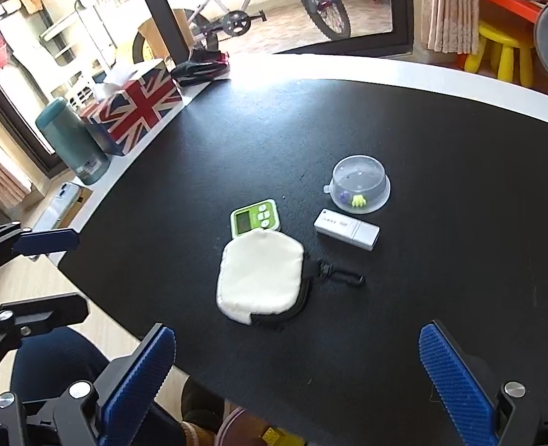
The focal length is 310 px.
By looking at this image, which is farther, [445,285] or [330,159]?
[330,159]

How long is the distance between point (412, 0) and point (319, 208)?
4.672 ft

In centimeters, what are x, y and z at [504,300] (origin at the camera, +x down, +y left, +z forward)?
(6.0, -18.5, 19.0)

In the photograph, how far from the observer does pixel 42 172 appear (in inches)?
59.71

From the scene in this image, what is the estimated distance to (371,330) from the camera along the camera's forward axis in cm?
21.3

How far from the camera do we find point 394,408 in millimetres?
173

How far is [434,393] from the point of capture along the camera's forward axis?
170mm

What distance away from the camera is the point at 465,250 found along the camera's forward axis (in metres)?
0.226

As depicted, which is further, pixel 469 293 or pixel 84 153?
pixel 84 153

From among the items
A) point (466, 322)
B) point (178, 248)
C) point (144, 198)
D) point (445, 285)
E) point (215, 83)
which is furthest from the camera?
point (215, 83)

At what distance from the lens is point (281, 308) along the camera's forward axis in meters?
0.229

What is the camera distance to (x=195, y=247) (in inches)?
12.21

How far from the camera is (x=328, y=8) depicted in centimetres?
139.7

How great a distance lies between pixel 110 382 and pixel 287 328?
17.5cm

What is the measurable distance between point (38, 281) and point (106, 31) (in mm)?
2490

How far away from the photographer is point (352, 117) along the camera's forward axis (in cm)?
37.0

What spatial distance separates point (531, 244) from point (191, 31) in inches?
65.55

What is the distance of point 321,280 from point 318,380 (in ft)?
0.273

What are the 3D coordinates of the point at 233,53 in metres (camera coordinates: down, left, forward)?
(-0.965, 0.242, 1.543)

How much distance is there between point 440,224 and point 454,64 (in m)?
1.379

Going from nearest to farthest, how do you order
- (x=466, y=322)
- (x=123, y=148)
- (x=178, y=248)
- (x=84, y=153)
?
(x=466, y=322) → (x=178, y=248) → (x=84, y=153) → (x=123, y=148)

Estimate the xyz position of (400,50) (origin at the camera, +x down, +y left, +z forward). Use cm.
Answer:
(-89.5, -62.6, 128.8)

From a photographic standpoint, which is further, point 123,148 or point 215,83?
point 215,83
